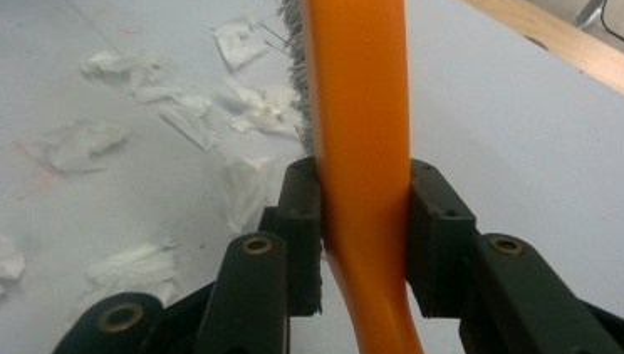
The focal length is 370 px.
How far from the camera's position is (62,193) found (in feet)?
0.748

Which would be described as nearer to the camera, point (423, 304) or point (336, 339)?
point (423, 304)

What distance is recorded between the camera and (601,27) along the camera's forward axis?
4.235 feet

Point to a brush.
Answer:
(353, 84)

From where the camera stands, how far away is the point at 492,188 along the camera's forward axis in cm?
25.1

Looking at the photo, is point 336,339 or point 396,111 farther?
point 336,339

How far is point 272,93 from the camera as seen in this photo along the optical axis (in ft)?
0.908

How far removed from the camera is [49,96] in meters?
0.266

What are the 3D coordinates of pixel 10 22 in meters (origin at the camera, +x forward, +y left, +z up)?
(0.302, 0.245, 0.126)

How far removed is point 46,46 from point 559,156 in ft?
1.347

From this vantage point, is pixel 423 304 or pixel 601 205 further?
pixel 601 205

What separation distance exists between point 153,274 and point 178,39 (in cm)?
19.8

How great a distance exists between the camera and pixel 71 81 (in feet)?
0.901

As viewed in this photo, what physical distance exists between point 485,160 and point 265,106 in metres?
0.166

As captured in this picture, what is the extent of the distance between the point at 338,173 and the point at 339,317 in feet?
0.457

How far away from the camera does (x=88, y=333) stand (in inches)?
2.16

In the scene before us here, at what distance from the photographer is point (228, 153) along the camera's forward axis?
0.815 feet

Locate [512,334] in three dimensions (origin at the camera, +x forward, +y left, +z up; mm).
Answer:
(53, -30, -23)
